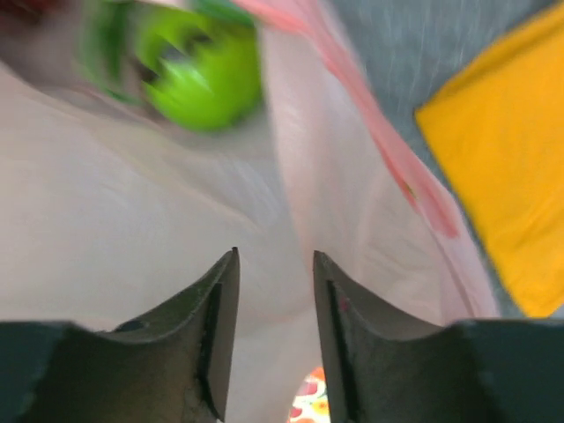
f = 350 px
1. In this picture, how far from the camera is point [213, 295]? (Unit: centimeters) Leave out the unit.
9.7
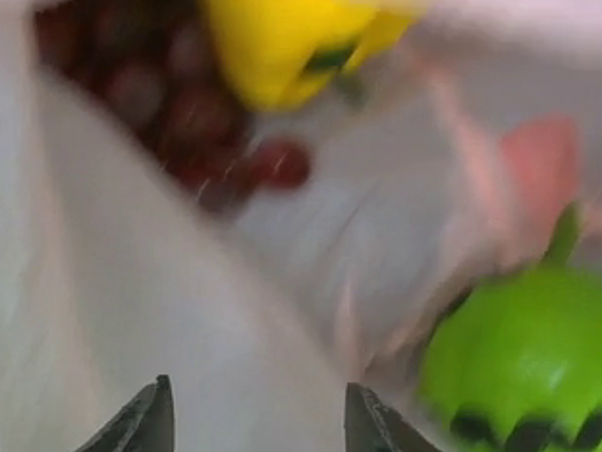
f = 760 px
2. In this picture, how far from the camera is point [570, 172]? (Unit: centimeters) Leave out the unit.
31.4
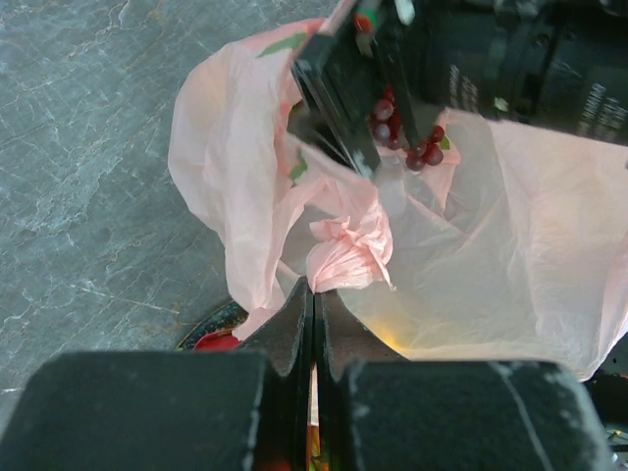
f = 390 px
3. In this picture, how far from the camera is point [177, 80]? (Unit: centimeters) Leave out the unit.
37.7
